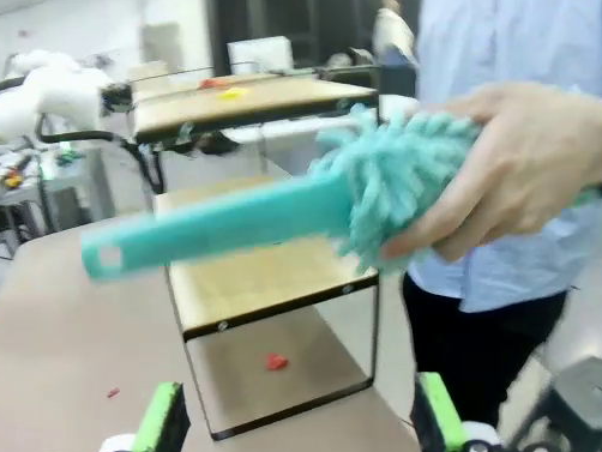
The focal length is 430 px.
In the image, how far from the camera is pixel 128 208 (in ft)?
10.921

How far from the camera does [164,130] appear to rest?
1.002 feet

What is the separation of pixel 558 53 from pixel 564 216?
0.216 m

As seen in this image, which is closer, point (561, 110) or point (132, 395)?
point (561, 110)

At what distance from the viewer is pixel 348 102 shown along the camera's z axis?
35.2cm

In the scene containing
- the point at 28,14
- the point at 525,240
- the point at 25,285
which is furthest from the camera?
the point at 28,14

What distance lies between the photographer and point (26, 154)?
8.825 ft

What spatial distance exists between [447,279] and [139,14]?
5343mm

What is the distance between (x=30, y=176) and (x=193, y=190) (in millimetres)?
1949

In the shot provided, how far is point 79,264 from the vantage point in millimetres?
864

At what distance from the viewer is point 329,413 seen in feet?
1.546

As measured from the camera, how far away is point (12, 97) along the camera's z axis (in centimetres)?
77.2

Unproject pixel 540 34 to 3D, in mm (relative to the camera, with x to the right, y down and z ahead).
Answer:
(305, -246, 455)

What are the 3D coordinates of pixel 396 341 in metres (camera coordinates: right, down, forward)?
(0.420, 0.495, 1.810)

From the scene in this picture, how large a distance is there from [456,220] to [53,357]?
63.1 cm

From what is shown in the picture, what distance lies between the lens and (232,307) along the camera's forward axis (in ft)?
1.319

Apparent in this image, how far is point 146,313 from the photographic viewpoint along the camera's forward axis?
67.7 centimetres

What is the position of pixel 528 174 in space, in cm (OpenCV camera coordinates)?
(12.0, -2.9, 20.7)

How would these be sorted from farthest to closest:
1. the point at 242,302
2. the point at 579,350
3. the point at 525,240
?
the point at 579,350 > the point at 525,240 > the point at 242,302

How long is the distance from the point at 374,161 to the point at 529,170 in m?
0.084

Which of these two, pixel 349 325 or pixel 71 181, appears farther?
pixel 71 181

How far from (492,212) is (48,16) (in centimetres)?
574.5

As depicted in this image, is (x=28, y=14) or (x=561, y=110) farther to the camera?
(x=28, y=14)
